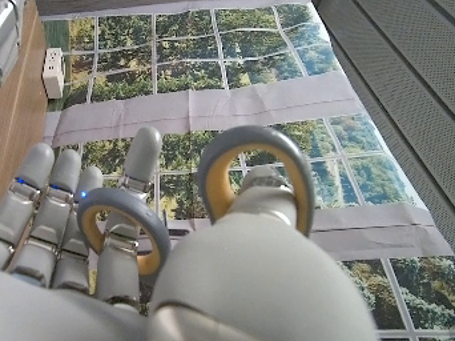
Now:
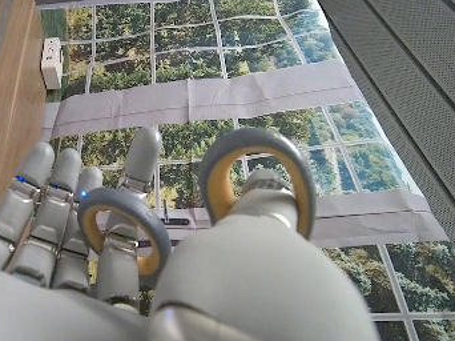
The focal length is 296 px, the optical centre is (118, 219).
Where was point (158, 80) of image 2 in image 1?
[160, 91]
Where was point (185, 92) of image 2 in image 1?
[186, 103]
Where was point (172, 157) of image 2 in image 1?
[172, 168]
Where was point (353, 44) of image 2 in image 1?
[354, 57]
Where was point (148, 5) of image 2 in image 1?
[150, 17]
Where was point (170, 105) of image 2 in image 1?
[171, 116]
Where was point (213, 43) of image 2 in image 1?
[214, 55]
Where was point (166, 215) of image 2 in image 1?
[166, 224]
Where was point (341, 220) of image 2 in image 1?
[343, 233]
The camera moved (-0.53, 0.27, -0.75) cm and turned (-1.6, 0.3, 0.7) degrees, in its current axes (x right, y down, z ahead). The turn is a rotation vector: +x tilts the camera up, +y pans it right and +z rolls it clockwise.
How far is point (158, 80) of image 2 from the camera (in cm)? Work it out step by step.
In image 1: (160, 91)
Lens distortion: small, but non-square pixels can throw off triangulation
Depth by eye ≈ 84.5 cm
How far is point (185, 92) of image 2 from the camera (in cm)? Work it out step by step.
In image 1: (186, 103)
Lens distortion: small, but non-square pixels can throw off triangulation
Depth by eye ≈ 80.3 cm
